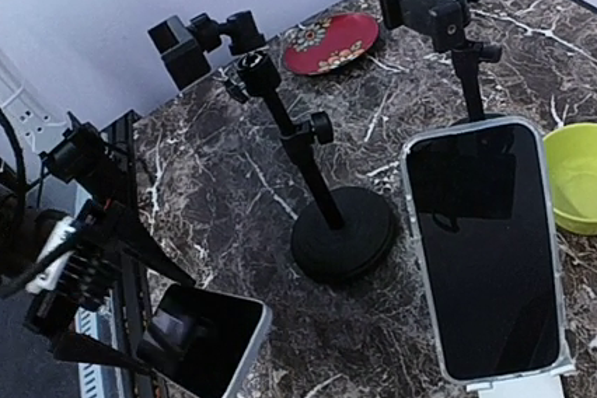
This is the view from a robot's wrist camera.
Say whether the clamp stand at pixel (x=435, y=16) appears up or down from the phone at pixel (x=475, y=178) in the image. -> up
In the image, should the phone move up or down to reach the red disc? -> up
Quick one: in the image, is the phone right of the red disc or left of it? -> right
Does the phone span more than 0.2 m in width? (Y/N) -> N
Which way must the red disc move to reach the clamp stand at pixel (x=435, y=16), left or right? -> right
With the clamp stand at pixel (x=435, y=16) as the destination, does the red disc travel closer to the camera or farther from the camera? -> closer
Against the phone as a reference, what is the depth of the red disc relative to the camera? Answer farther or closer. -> farther
